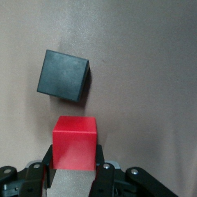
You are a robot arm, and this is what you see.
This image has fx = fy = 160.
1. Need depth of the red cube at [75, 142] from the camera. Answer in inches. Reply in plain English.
Close to 5 inches.
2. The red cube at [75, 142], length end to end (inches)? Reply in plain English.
Around 2 inches long.
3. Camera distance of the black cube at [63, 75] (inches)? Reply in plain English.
Close to 5 inches.
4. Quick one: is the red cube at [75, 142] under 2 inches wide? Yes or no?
Yes.
